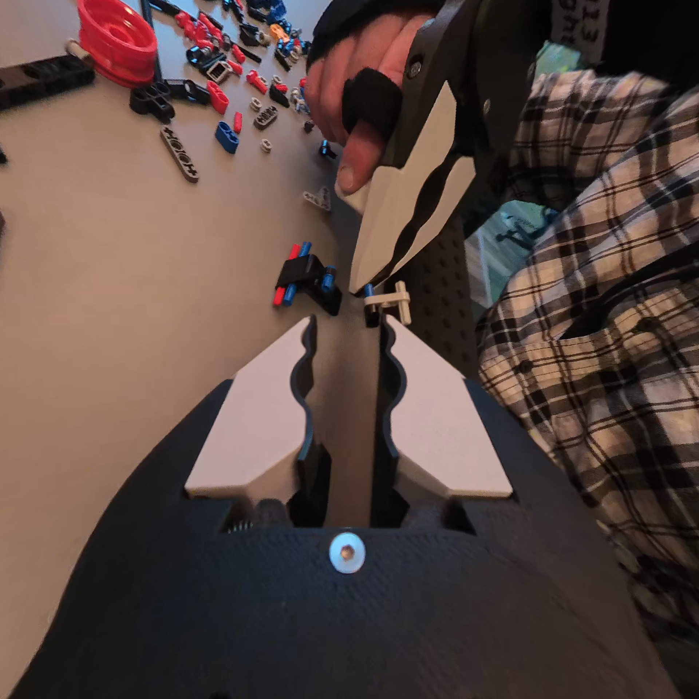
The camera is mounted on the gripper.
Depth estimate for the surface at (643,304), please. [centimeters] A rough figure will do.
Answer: 21 centimetres
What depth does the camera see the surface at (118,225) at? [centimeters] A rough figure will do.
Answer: 13 centimetres
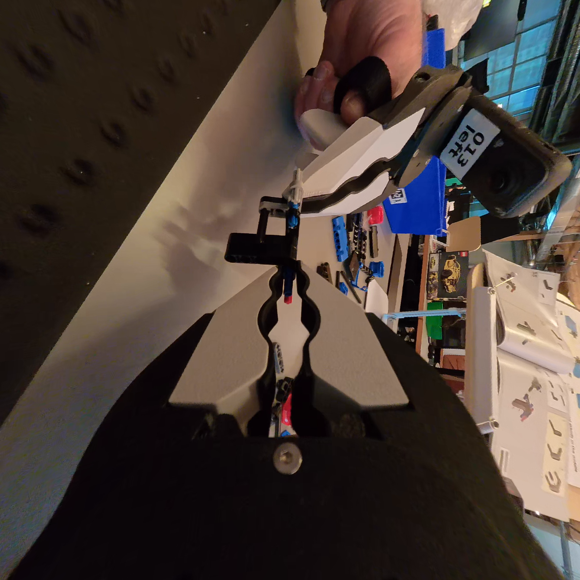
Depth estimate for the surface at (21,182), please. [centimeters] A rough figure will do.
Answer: 7 centimetres
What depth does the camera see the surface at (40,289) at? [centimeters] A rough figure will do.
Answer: 8 centimetres
